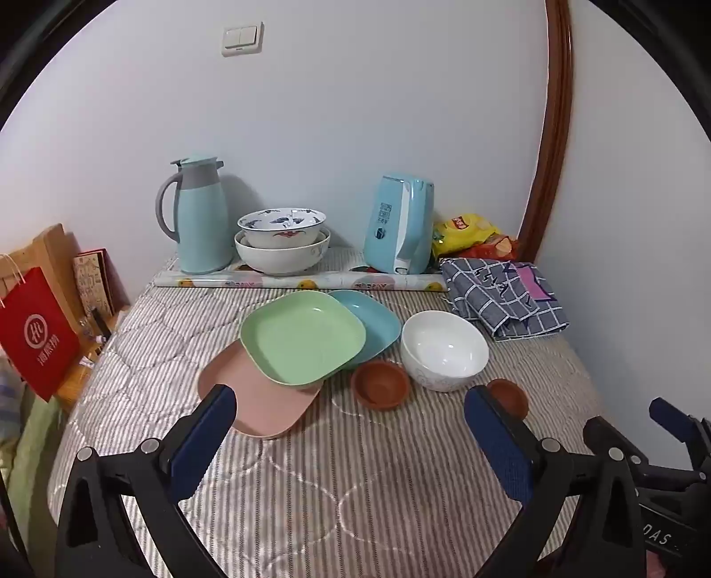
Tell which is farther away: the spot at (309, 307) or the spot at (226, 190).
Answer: The spot at (226, 190)
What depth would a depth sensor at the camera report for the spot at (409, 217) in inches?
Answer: 17.4 in
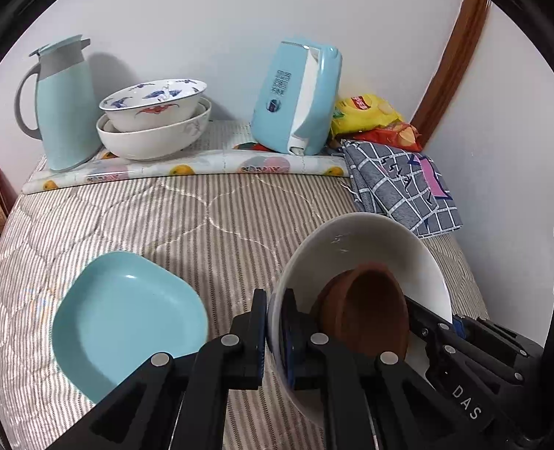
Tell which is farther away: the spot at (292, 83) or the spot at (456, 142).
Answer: The spot at (456, 142)
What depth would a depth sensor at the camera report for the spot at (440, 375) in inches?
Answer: 2.8 in
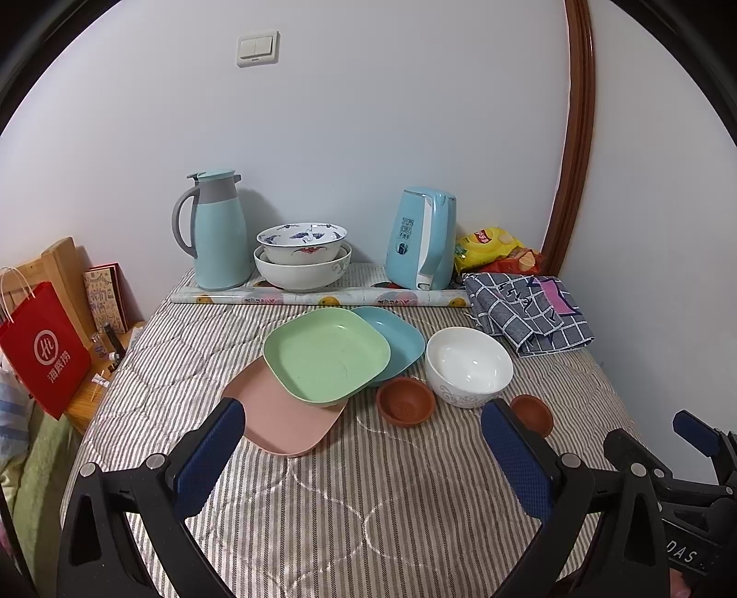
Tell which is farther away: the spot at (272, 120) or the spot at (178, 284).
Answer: The spot at (178, 284)
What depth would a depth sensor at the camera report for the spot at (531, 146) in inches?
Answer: 20.9 in
